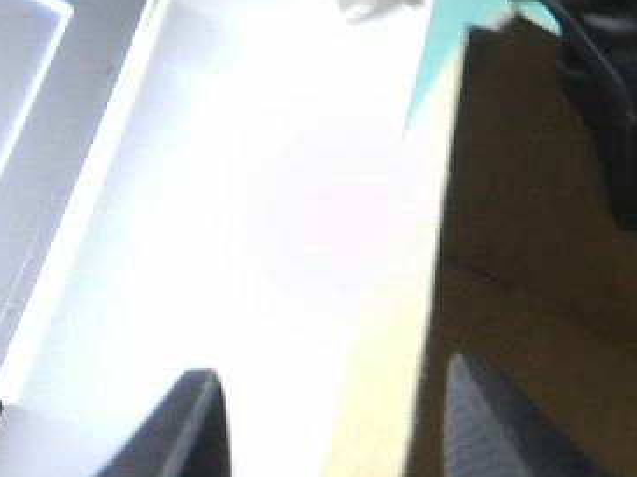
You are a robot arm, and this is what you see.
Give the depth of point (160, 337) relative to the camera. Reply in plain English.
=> 3.40 m.
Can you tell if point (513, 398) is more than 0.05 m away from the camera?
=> Yes.
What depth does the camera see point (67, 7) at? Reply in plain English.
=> The camera is 4.91 m from point (67, 7).
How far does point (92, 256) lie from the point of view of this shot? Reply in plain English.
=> Somewhere near 4.68 m.
